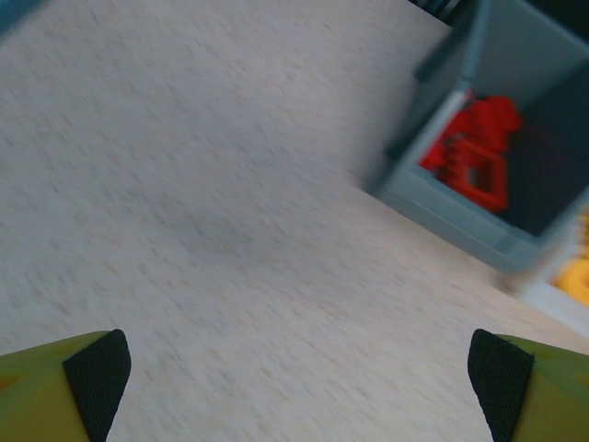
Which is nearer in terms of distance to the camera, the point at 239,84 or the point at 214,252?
the point at 214,252

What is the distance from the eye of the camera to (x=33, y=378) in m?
0.066

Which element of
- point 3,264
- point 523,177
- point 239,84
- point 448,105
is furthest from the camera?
point 523,177

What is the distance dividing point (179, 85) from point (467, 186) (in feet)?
0.961

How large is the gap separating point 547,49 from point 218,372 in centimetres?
45.6

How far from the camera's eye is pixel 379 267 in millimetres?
326

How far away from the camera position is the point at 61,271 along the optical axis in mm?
243

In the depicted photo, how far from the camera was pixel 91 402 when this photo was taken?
3.05 inches

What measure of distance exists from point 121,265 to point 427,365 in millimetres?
260

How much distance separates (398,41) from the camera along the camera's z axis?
18.10 inches

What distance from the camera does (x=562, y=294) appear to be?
32.6 centimetres

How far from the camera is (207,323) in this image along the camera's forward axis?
0.261 metres

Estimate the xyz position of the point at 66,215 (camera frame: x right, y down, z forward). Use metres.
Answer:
(-0.165, -0.004, 0.257)

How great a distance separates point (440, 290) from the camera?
0.338 metres

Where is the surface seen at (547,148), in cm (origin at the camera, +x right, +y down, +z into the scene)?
(26.0, -7.4, 36.4)

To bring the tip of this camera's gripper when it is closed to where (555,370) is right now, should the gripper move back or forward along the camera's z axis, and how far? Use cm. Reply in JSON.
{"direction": "back", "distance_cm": 2.5}

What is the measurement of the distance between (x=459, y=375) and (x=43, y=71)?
0.437 m

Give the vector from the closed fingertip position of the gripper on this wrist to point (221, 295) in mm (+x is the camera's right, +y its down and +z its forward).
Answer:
(-57, 22, 179)

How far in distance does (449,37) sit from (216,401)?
0.418 metres

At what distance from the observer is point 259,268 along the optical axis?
289mm

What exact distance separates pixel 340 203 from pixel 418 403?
18.1 cm

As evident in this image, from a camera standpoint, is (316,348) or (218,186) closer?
(316,348)

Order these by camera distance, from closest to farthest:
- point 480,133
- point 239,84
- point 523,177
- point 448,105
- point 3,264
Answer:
point 3,264
point 448,105
point 239,84
point 523,177
point 480,133

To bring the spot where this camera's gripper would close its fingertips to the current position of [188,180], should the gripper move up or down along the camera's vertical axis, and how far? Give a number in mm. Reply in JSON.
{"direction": "up", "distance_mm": 67}

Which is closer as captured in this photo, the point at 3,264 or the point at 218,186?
the point at 3,264

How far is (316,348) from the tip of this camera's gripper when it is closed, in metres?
0.199

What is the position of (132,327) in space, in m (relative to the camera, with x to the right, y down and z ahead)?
(-0.111, 0.073, 0.244)
